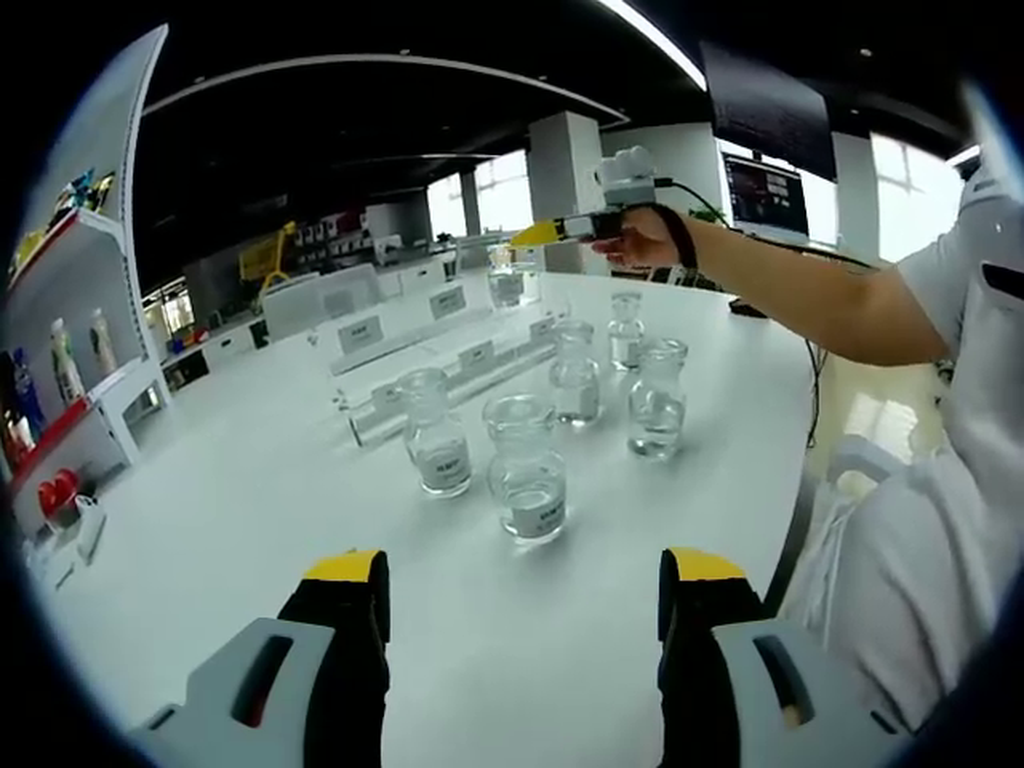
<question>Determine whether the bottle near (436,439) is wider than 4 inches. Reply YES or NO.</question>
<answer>NO</answer>
